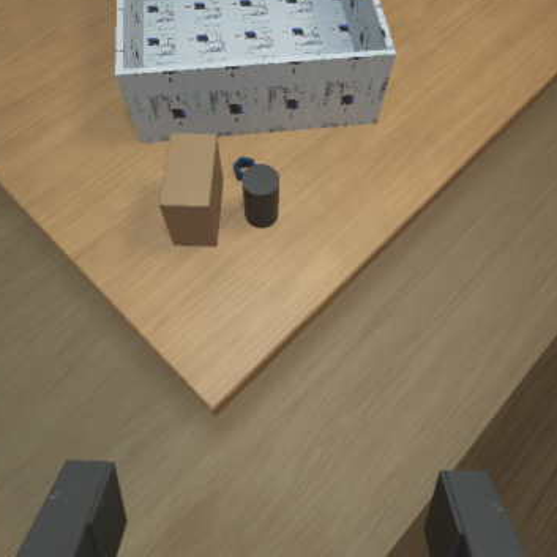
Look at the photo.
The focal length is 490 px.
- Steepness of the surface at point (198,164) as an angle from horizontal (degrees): 0
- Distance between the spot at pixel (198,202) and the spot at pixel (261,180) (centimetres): 5.5
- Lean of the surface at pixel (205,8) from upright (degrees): 90
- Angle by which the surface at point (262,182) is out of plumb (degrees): 90
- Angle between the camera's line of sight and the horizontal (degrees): 65
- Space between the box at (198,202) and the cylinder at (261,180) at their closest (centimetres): 2.1
